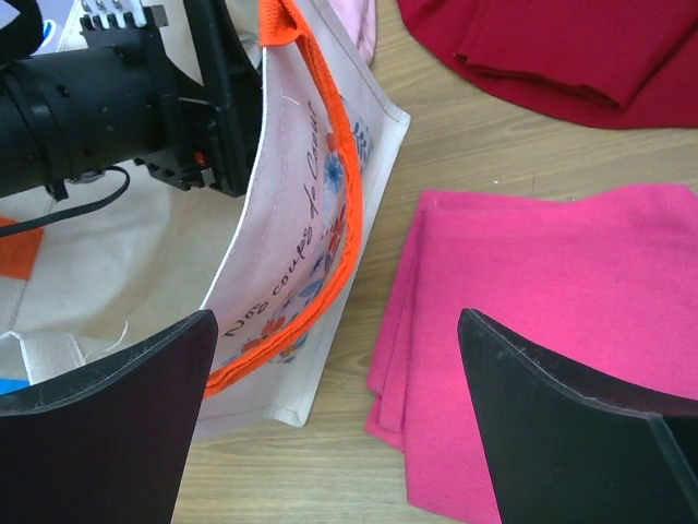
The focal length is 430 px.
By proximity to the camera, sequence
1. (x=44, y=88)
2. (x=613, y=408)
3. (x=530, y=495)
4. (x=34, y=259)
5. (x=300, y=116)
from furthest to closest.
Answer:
(x=34, y=259), (x=300, y=116), (x=44, y=88), (x=530, y=495), (x=613, y=408)

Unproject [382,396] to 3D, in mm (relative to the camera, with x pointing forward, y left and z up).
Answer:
(372, -26, -115)

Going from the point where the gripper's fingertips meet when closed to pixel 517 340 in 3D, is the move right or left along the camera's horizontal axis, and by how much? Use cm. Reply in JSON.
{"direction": "right", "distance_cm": 4.9}

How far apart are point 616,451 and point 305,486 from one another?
396mm

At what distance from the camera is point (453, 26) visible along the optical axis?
0.458m

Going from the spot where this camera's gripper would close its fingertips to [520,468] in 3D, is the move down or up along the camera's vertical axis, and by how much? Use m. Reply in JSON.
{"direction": "down", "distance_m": 0.027}

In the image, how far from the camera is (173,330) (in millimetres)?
122

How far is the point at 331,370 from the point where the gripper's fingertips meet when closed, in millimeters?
287

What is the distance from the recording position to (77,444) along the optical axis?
7.5 centimetres

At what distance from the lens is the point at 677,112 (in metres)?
0.361

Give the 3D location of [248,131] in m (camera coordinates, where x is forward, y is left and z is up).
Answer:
(0.236, 0.057, 0.073)

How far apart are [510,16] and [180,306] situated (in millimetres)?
427

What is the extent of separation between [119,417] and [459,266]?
31.1cm

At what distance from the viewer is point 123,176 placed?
33.5 centimetres

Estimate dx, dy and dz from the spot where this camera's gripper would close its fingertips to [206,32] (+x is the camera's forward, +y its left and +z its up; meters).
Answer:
(0.050, 0.062, 0.129)

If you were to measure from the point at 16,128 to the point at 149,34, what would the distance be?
0.239 ft

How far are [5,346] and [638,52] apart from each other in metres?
0.511

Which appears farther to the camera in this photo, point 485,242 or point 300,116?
point 485,242

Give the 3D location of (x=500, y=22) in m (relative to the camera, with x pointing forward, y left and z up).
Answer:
(0.420, -0.147, 0.239)

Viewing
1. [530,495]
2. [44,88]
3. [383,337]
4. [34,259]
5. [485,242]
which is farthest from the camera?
[383,337]

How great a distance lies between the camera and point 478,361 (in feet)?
0.417

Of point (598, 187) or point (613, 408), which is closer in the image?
point (613, 408)

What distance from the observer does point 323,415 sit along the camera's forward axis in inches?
16.29

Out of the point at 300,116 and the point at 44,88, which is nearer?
the point at 44,88

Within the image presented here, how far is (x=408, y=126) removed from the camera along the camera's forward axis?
459 mm

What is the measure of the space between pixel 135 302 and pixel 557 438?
13.55 inches

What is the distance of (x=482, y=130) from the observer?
0.430 m
